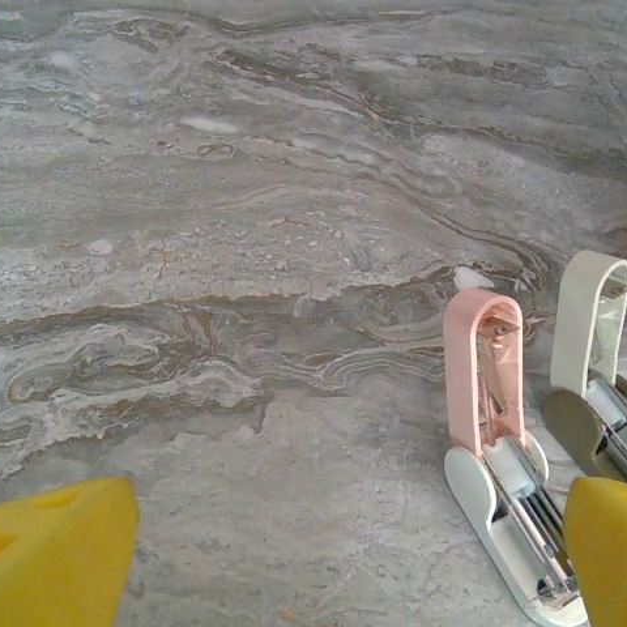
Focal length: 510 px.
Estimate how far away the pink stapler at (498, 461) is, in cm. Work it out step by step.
Physical span ≈ 3.5 cm
Edges: (445, 473), (542, 452)
Apparent span = sqrt((542 - 445)^2 + (473 - 452)^2) = 99 px
Distance = focal length * physical span / apparent span = 510 * 3.5 / 99 = 18.0 cm
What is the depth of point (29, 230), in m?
0.234
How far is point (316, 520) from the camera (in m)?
0.177
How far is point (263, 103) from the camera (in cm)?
33.2
